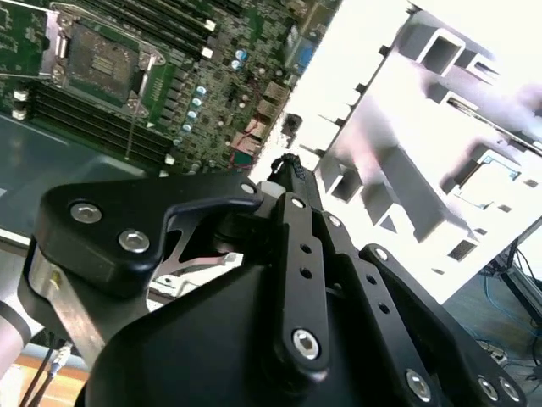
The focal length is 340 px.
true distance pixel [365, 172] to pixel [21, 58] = 0.363 metres
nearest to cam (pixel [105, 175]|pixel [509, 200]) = pixel [105, 175]
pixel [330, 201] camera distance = 0.406 metres
